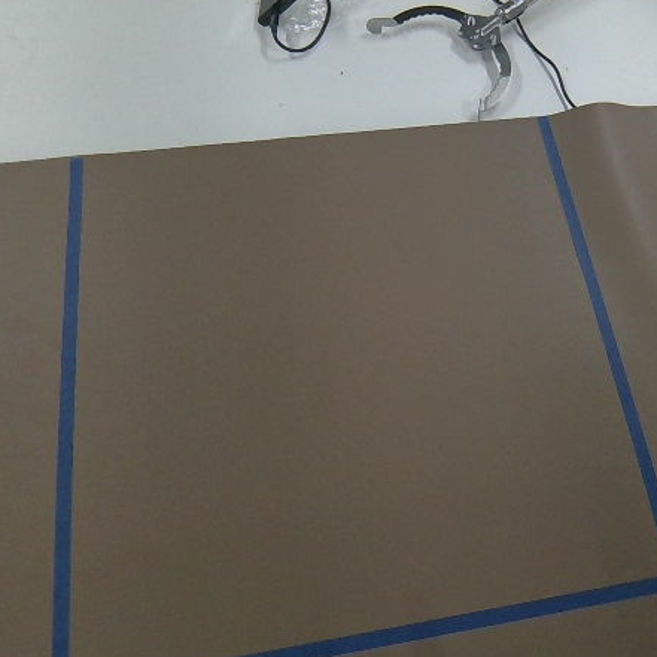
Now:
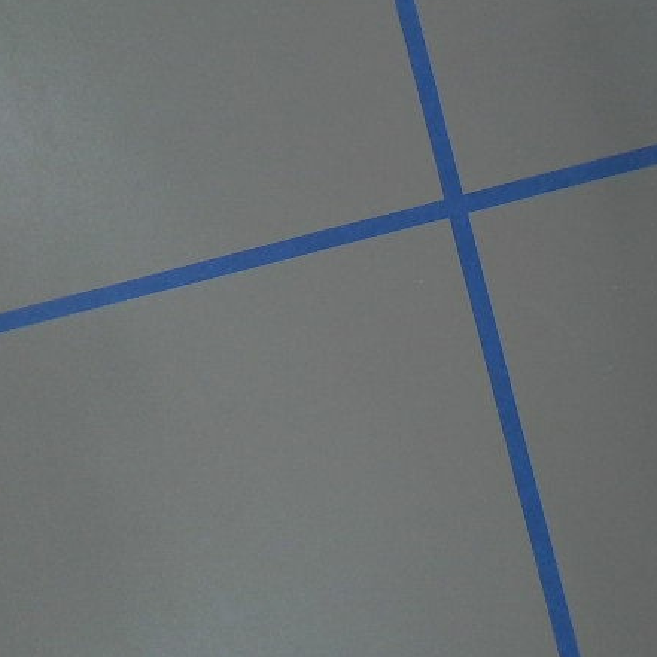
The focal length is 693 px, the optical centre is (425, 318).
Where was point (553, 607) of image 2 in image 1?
out of view
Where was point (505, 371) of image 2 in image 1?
out of view
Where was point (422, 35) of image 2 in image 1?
[73, 539]
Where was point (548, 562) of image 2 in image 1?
out of view
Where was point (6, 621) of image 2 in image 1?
out of view
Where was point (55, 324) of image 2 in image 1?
out of view
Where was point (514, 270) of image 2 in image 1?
out of view
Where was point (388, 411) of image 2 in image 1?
out of view
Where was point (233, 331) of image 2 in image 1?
out of view
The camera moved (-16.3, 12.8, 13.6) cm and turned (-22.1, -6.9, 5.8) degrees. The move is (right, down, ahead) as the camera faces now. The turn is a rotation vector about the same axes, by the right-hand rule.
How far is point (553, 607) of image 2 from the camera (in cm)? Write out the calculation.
Same point in image 1: out of view, so can't triangulate
Depth by eye ≈ 35.1 cm
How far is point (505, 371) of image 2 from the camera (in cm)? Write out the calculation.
Same point in image 1: out of view, so can't triangulate
Depth by eye ≈ 35.6 cm
